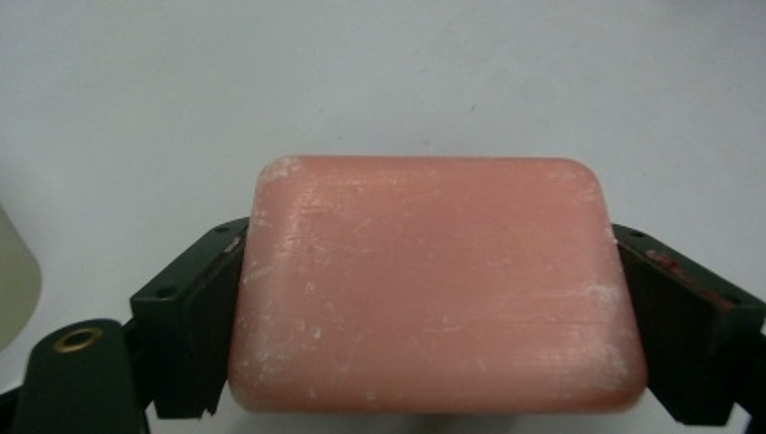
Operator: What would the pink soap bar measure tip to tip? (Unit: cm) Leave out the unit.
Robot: 7.2
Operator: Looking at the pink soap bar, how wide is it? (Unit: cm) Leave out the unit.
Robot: 4.8
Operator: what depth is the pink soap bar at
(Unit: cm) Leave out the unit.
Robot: 7.0
